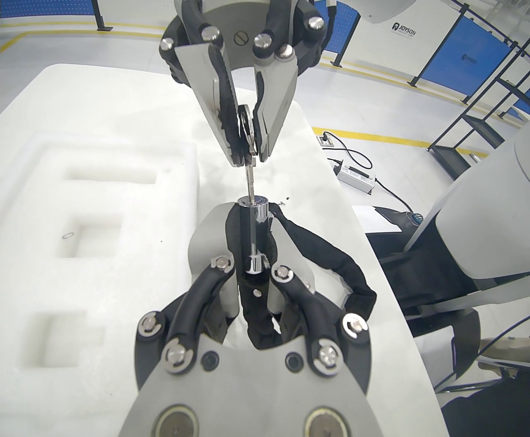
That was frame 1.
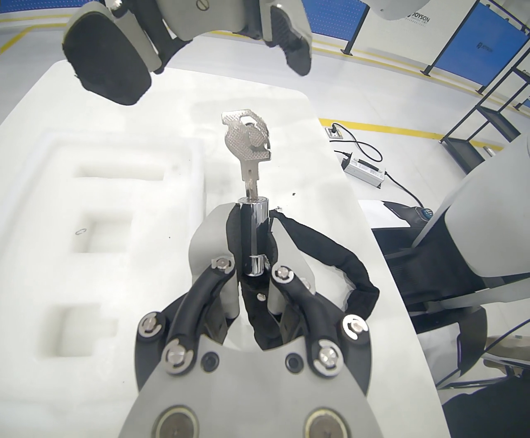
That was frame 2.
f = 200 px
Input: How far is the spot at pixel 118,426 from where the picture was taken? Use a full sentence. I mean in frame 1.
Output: The spot at pixel 118,426 appears at a camera distance of 11.6 centimeters.
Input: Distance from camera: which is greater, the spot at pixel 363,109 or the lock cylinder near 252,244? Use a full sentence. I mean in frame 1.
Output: Between the spot at pixel 363,109 and the lock cylinder near 252,244, the object deeper in the scene is the spot at pixel 363,109.
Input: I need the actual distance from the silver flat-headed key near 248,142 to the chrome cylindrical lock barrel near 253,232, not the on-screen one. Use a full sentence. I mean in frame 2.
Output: A string stretched from the silver flat-headed key near 248,142 to the chrome cylindrical lock barrel near 253,232 would measure 5.0 centimeters.
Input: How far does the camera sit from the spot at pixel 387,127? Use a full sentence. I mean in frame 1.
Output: The image puts the spot at pixel 387,127 at a depth of 198.3 centimeters.
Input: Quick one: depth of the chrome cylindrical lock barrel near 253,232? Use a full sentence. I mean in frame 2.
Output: The distance between the lens and the chrome cylindrical lock barrel near 253,232 is 11.6 centimeters.
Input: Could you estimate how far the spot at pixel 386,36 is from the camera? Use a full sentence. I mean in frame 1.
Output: The camera is separated from the spot at pixel 386,36 by 250.8 centimeters.
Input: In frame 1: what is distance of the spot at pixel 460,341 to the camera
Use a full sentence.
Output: The distance between the lens and the spot at pixel 460,341 is 48.4 centimeters.
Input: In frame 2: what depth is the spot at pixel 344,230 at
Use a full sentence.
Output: The estimated depth of the spot at pixel 344,230 from the camera is 31.1 centimeters.
